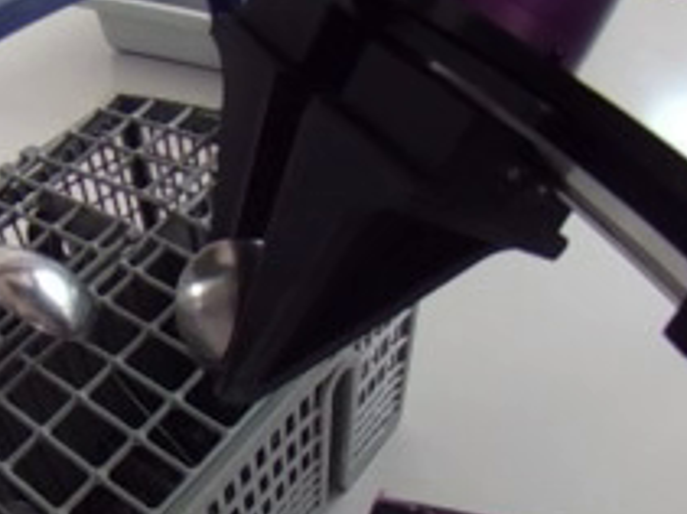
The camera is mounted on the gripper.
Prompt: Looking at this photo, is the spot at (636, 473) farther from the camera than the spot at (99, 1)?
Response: No

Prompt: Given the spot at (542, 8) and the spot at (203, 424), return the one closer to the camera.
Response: Looking at the spot at (542, 8) and the spot at (203, 424), the camera sits closer to the spot at (542, 8).

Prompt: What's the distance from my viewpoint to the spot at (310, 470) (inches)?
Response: The camera sees the spot at (310, 470) at a depth of 9.4 inches.

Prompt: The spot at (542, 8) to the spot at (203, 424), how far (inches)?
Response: The actual distance between the spot at (542, 8) and the spot at (203, 424) is close to 5.0 inches.

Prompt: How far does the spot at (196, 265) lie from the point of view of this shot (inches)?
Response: In camera coordinates, the spot at (196, 265) has a depth of 6.3 inches.

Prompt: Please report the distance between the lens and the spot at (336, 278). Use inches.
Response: The camera is separated from the spot at (336, 278) by 5.4 inches.

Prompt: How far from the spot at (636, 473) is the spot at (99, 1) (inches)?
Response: From the spot at (99, 1) to the spot at (636, 473) it is 19.0 inches.

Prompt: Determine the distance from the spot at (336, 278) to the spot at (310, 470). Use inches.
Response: Straight-line distance, the spot at (336, 278) to the spot at (310, 470): 4.9 inches.

